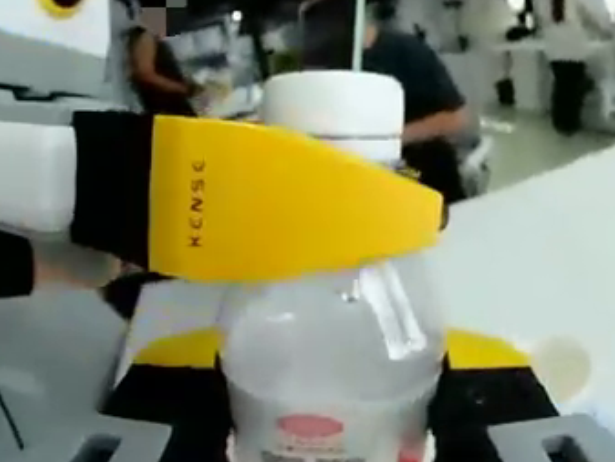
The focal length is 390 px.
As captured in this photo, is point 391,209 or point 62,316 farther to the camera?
point 62,316

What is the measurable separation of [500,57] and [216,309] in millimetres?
4523

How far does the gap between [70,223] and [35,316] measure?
393 mm

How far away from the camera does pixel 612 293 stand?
0.341 metres

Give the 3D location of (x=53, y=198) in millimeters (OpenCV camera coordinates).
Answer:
(-44, -4, 57)

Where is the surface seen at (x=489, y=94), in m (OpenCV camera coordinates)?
(2.198, -1.573, 4.050)

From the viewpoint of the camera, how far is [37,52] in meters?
0.090

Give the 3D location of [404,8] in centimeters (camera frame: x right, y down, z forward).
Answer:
(126.1, -285.0, 429.3)

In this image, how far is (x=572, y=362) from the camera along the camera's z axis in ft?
0.698

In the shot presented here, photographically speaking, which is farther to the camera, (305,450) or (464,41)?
(464,41)

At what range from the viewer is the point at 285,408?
7.6 centimetres

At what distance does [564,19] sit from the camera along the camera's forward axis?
237.9cm

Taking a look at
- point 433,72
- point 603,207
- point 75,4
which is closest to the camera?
point 75,4

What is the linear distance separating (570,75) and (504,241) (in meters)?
3.253

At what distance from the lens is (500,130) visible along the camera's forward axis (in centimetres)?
358.8

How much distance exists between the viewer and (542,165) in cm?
257.1

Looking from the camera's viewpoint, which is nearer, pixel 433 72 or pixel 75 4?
pixel 75 4

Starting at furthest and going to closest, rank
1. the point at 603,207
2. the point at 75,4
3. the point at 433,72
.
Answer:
1. the point at 433,72
2. the point at 603,207
3. the point at 75,4

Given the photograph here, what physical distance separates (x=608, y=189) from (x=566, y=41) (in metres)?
2.961

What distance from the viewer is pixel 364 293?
76 mm

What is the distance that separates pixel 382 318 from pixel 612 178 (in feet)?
2.444

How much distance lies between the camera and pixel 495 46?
12.348ft

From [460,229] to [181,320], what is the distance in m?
0.421
